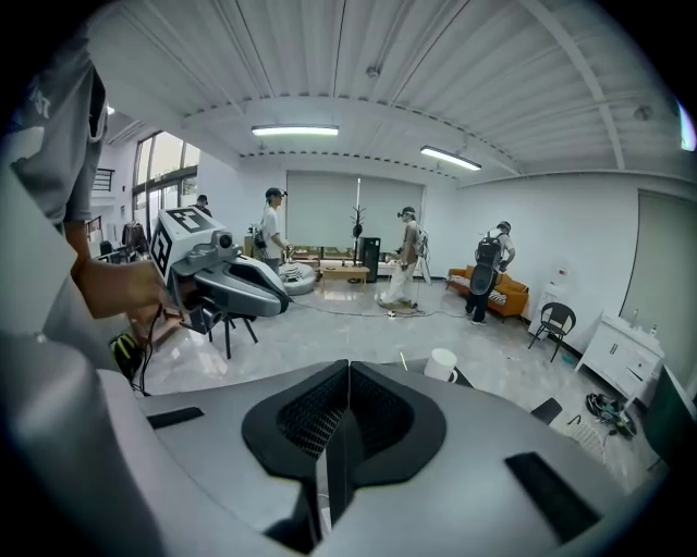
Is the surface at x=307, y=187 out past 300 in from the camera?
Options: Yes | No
No
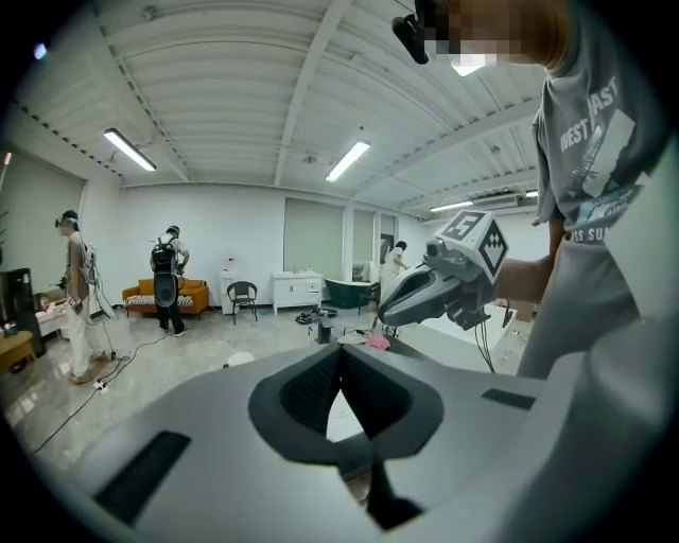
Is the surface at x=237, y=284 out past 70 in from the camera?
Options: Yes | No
Yes
